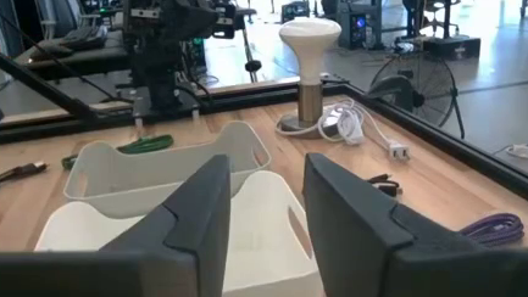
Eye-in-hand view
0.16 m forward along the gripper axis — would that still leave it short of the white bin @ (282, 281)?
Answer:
no
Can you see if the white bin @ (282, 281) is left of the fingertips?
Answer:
no
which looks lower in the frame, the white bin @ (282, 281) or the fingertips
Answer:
the white bin @ (282, 281)
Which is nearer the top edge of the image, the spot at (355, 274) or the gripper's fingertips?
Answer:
the gripper's fingertips
